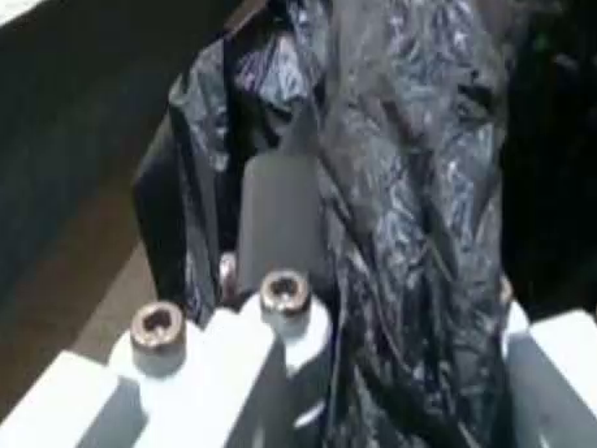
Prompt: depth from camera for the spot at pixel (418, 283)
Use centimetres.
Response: Close to 9.0 cm.

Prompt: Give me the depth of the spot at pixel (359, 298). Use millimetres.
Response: 93 mm or so.

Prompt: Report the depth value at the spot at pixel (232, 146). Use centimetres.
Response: Its depth is about 13.7 cm.

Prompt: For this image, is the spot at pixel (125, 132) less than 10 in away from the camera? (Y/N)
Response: N.

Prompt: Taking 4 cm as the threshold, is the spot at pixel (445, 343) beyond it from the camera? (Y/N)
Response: Y.

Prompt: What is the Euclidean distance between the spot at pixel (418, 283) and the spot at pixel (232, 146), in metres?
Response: roughly 0.059 m

